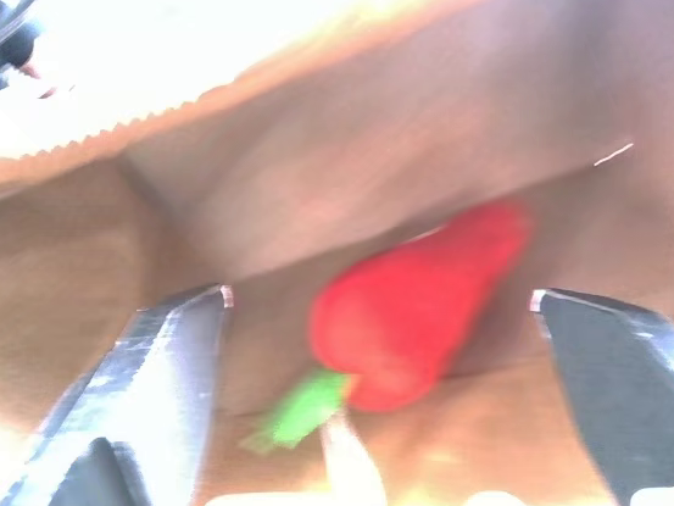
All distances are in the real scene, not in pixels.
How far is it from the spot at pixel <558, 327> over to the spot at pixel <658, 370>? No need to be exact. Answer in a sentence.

In the real scene, the spot at pixel <558, 327> and the spot at pixel <658, 370> are separated by 3 centimeters, point to point.

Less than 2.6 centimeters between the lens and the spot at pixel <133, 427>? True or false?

false

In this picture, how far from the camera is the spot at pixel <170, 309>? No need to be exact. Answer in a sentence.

Along the camera's viewing axis, the spot at pixel <170, 309> is 8 centimeters out.

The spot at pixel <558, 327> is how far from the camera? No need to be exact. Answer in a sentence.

The distance from the camera to the spot at pixel <558, 327> is 10 centimeters.

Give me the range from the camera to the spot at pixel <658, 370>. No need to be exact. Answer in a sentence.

In camera coordinates, the spot at pixel <658, 370> has a depth of 7 centimeters.

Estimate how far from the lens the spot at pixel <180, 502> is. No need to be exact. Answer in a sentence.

The spot at pixel <180, 502> appears at a camera distance of 7 centimeters.

